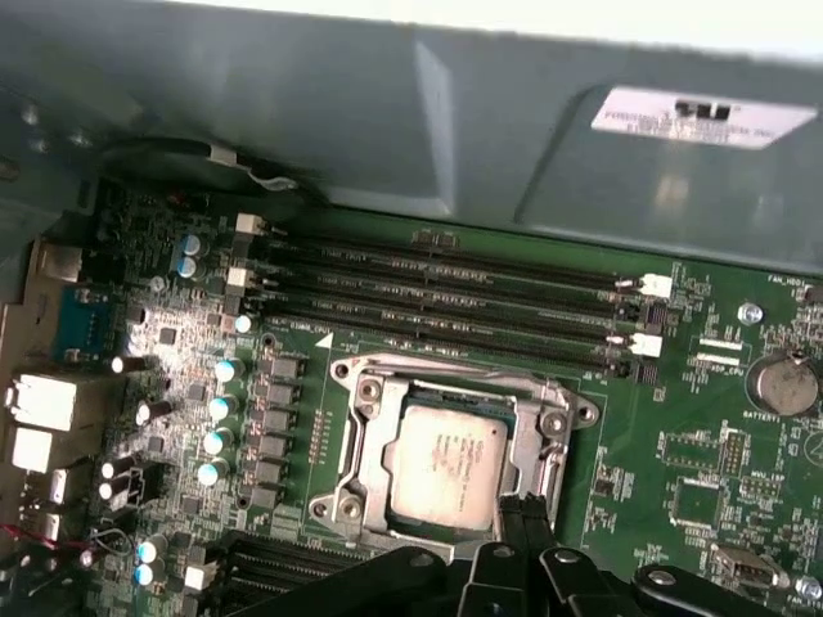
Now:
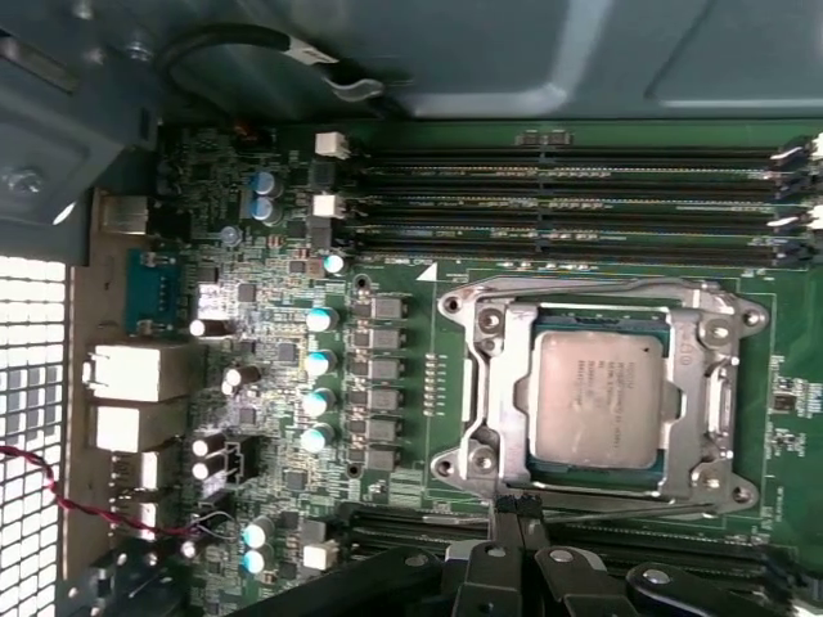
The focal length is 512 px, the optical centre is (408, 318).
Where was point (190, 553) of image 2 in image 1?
[88, 561]
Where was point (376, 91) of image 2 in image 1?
[291, 185]
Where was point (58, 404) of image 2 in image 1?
out of view
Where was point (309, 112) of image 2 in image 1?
[239, 186]
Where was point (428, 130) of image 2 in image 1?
[340, 217]
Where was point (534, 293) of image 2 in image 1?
[409, 371]
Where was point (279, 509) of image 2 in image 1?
[174, 529]
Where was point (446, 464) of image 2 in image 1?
[322, 506]
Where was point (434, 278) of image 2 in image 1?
[329, 345]
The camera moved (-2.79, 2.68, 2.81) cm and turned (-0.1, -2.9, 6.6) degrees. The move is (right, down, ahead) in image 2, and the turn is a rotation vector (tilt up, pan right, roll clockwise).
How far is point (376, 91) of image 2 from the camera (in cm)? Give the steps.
Same point in image 1: (291, 185)
Lens distortion: small
With the camera's turn undone = (291, 185) rotated by (0.1, 2.9, -6.6) degrees = (304, 198)
Shift in y = 198 - 91 = 107 px
Pixels from centre = 198 - 318 = -120 px
Depth = (focal length · move down - pixels from centre · move ahead) / shift = (512 · 2.68 - (-120) · 2.81) / 107 = (1372.16 - (-337.2)) / 107 = 1709.36 / 107 = 16.0 cm
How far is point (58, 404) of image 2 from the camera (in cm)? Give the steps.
Same point in image 1: out of view, so can't triangulate
Estimated depth ≈ 15.4 cm
